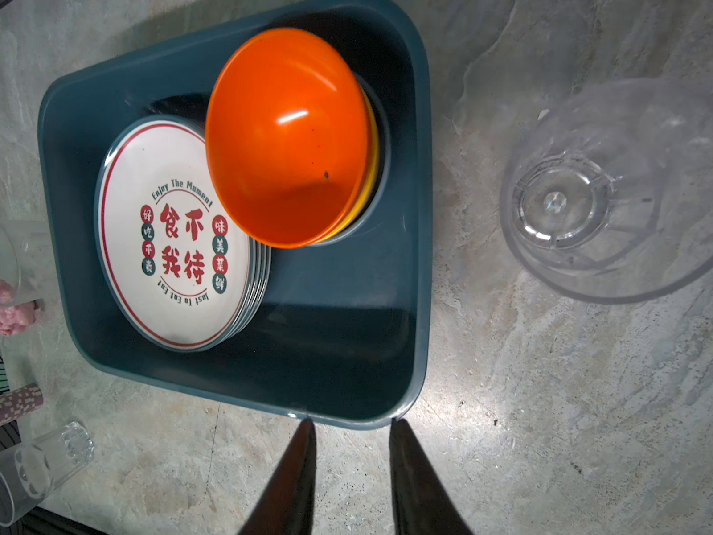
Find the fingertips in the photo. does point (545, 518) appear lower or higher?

lower

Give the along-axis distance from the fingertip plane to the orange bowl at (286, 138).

16 centimetres

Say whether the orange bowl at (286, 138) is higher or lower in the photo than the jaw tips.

higher

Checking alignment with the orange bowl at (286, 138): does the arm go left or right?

left

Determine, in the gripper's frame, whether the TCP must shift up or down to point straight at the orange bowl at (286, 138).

up

